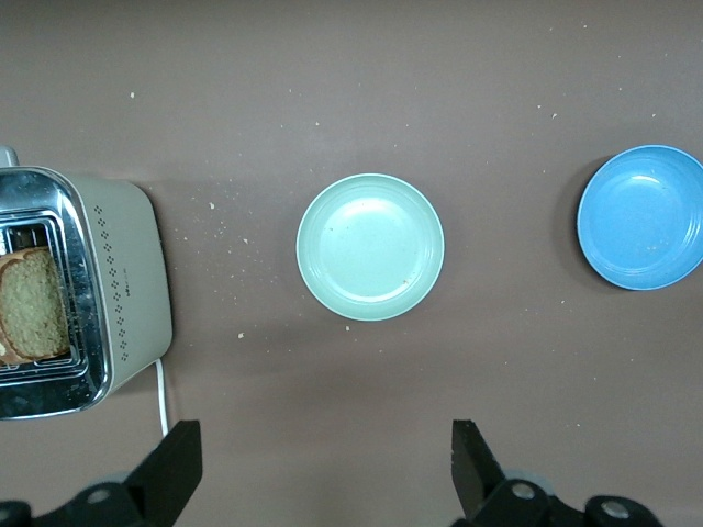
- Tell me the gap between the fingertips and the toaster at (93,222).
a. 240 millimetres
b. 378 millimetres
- b. 378 millimetres
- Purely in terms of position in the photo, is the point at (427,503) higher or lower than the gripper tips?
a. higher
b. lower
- b. lower
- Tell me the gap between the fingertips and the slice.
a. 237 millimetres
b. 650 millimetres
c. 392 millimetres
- c. 392 millimetres
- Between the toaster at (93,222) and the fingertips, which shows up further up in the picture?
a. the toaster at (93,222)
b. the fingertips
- a. the toaster at (93,222)
